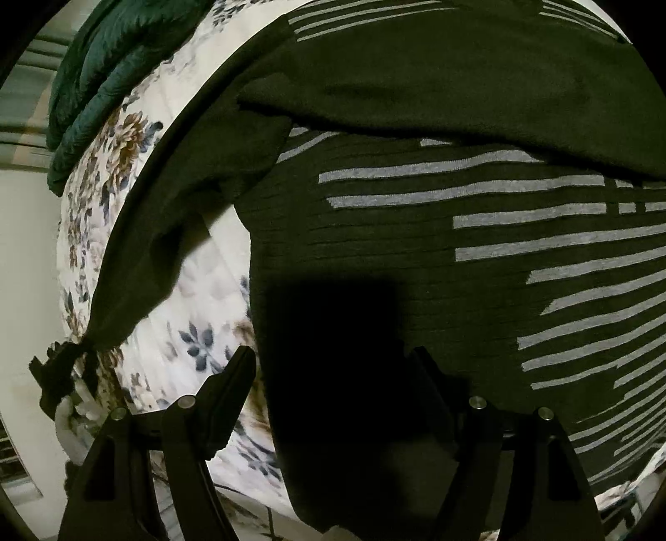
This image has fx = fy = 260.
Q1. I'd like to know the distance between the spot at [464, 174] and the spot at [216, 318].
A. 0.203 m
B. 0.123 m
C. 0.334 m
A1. A

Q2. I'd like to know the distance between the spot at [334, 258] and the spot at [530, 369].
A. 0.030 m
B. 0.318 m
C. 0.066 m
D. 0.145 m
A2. D

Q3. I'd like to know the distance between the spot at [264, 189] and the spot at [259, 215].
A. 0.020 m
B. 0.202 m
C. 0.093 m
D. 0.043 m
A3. A

